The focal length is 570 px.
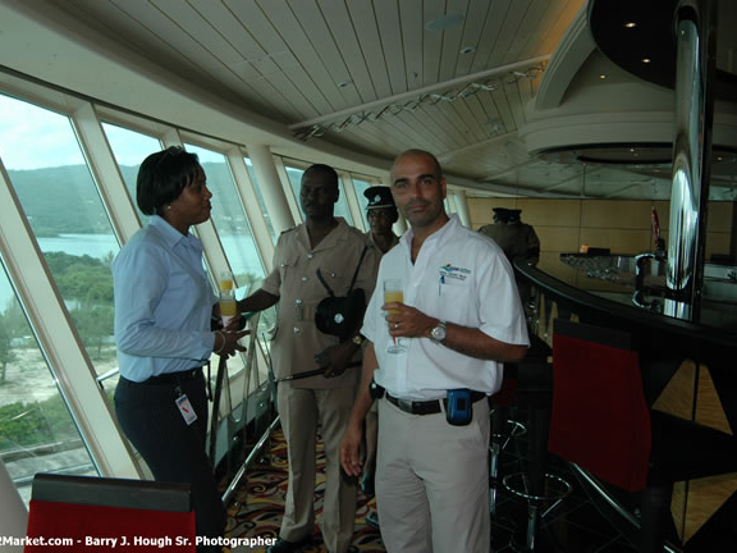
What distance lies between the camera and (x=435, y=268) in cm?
204

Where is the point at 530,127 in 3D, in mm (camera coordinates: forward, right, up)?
(9488, 2663, 2456)

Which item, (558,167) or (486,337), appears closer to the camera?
(486,337)

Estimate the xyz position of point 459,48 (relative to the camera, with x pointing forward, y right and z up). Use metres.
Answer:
(5.68, 0.90, 2.26)

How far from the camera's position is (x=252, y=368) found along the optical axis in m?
3.80

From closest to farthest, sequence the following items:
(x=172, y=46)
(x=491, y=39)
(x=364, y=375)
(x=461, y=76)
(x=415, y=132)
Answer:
(x=364, y=375)
(x=172, y=46)
(x=491, y=39)
(x=461, y=76)
(x=415, y=132)

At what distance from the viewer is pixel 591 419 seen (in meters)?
2.44

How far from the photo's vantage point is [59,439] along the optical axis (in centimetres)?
339

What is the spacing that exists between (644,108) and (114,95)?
7.30m

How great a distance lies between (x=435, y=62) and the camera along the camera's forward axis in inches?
235

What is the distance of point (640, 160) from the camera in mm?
10799

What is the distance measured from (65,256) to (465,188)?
17449 mm

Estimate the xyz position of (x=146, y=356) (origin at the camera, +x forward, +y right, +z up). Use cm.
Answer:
(195, -77, -28)

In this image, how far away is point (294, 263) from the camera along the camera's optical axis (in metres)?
2.98

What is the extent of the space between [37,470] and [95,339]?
104 cm

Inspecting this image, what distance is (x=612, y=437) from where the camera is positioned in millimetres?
2315

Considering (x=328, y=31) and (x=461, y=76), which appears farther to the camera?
(x=461, y=76)

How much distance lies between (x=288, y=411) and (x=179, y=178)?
4.31ft

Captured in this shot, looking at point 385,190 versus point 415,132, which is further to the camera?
point 415,132

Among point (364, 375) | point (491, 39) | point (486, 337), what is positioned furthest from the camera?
point (491, 39)

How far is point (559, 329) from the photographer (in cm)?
269

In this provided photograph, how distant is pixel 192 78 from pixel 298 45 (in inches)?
48.0

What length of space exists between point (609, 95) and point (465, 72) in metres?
3.21
